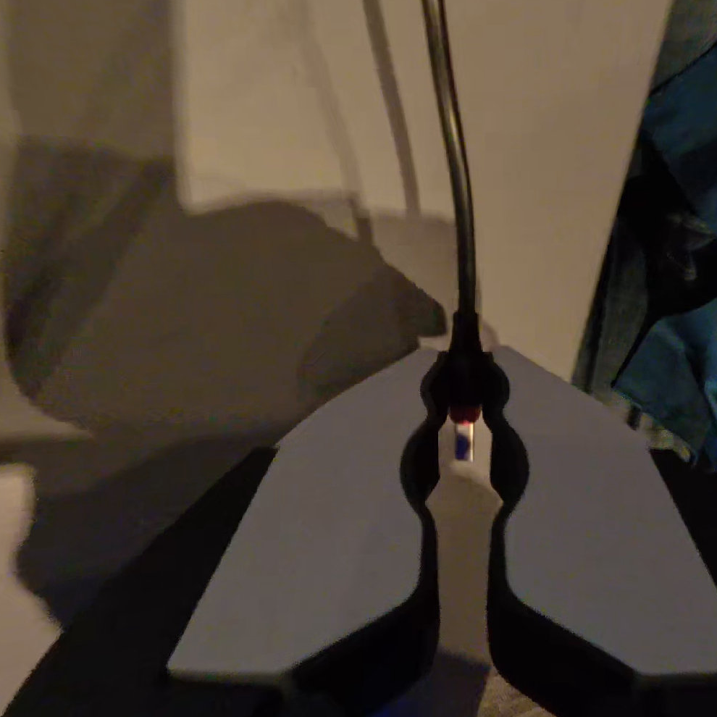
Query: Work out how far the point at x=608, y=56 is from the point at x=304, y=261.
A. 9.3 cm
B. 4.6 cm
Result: A
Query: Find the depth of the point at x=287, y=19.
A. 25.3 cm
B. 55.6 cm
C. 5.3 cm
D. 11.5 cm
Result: D
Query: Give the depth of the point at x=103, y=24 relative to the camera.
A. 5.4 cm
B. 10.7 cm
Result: B
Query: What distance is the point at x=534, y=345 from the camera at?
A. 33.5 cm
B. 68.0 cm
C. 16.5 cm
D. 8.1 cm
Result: C
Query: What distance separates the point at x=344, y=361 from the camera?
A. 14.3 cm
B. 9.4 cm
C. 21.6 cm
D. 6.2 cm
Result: A
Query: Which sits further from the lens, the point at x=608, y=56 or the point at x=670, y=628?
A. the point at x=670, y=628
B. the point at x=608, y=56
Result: B
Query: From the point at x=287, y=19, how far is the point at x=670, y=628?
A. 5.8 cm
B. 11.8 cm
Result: B
